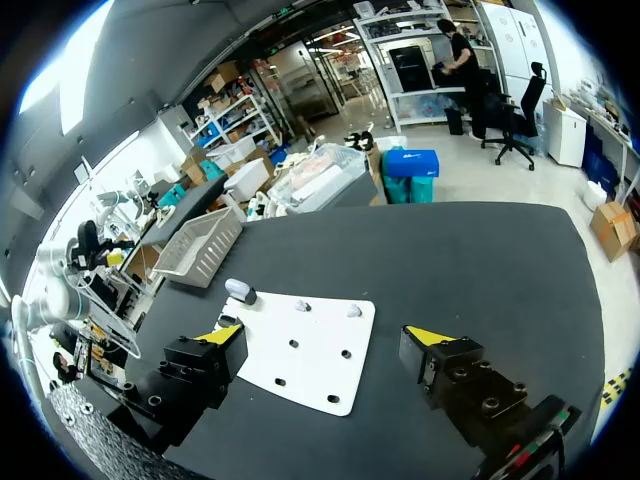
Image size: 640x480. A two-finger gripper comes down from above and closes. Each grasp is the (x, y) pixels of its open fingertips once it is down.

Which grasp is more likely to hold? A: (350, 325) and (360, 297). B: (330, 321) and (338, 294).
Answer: A

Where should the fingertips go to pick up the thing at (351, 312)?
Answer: [[351, 322], [358, 300]]

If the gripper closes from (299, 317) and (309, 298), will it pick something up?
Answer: Yes

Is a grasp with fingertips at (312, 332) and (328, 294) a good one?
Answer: No

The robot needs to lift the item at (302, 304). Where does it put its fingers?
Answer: [[299, 317], [308, 297]]

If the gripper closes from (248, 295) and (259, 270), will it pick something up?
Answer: No

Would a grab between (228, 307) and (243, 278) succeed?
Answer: Yes

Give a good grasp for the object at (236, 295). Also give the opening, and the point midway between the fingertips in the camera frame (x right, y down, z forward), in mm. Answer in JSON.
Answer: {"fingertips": [[235, 309], [250, 280]], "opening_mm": 63, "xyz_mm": [-146, 78, 354]}

